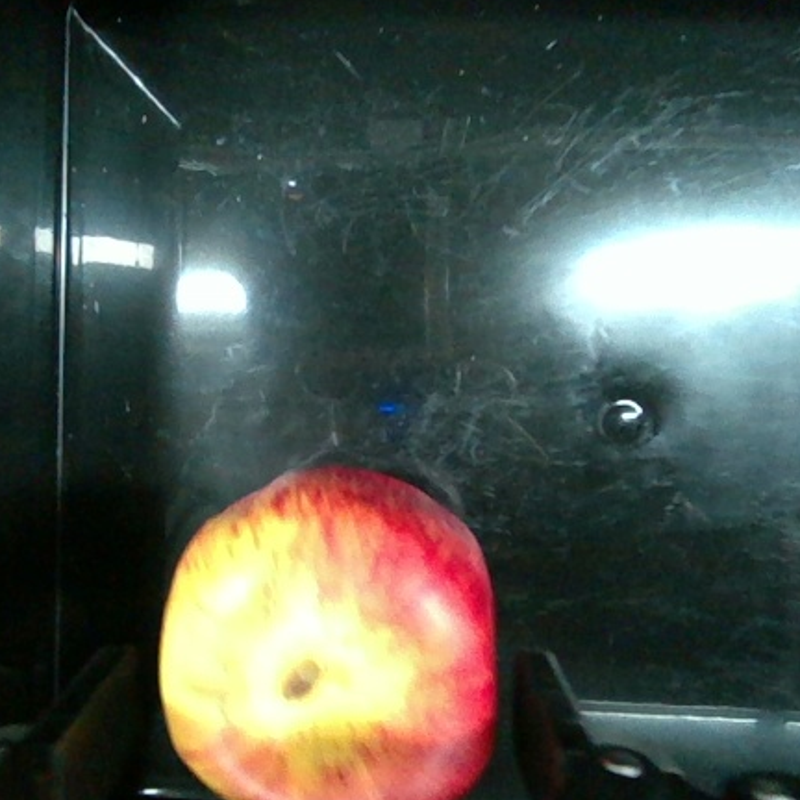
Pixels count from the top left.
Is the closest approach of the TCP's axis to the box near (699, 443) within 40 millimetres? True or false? False
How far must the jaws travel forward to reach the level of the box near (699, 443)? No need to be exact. 2 centimetres
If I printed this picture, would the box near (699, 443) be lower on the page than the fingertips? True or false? False
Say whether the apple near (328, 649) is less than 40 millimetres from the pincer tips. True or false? False
